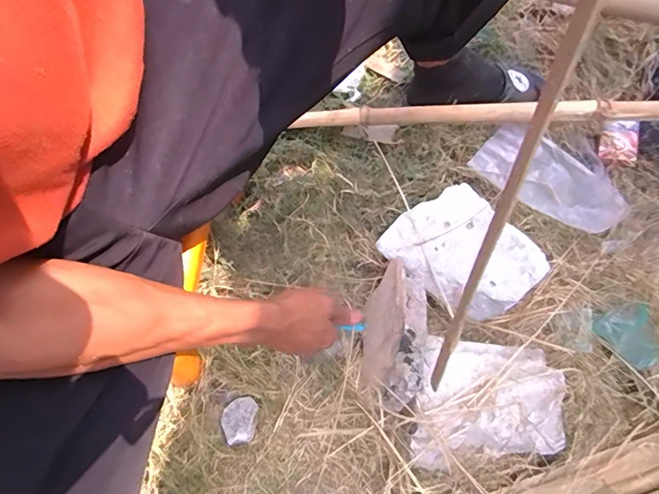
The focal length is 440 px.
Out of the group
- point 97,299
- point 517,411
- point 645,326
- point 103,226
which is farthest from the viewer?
point 645,326

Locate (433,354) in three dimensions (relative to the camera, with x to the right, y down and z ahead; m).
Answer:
(0.136, 0.142, 0.582)

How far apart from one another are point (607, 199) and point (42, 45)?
70.6cm

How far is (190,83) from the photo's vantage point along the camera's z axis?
0.338 m

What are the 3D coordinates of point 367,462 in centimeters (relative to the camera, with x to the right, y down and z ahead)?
(5.2, 29.8, 61.0)

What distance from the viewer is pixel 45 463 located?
0.857 ft

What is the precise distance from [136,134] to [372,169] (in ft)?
1.464

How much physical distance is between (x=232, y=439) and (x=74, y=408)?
0.339 m

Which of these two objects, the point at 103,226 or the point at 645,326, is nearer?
the point at 103,226

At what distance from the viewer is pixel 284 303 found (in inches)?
16.79

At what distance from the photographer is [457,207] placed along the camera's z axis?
61.6 centimetres

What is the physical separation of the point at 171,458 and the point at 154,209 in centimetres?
35.0

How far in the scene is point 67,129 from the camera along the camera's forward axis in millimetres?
250

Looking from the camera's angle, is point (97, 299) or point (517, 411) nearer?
point (97, 299)

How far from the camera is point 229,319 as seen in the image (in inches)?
14.83

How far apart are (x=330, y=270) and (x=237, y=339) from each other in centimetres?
29.4

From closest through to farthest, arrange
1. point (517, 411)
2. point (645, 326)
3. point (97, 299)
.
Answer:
1. point (97, 299)
2. point (517, 411)
3. point (645, 326)

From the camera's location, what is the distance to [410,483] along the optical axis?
1.899 feet

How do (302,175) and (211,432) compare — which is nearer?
(211,432)

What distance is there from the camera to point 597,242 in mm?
671

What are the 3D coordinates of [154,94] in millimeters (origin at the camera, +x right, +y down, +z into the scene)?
(-134, -117, 333)

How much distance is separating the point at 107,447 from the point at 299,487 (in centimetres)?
38.4

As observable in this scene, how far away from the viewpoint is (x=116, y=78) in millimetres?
291
